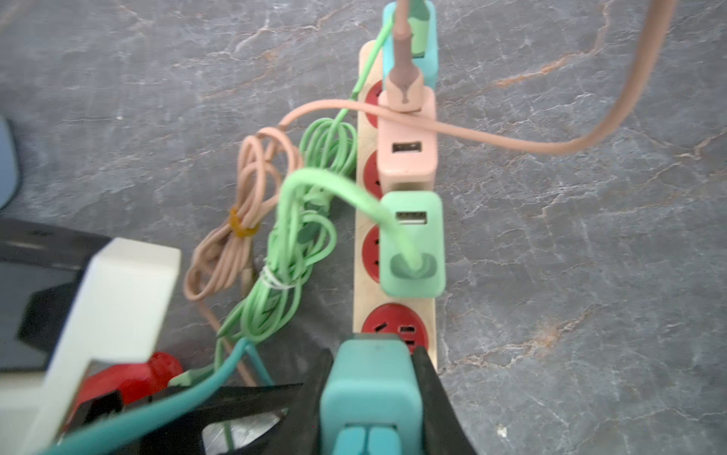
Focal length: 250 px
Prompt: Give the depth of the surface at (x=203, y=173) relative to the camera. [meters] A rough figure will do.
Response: roughly 0.20 meters

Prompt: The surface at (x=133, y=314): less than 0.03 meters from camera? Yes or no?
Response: no

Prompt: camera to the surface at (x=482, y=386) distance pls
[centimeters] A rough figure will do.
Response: roughly 16 centimeters

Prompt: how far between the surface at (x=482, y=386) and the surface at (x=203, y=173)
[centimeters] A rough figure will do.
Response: roughly 24 centimeters

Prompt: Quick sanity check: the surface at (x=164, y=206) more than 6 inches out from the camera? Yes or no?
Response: yes

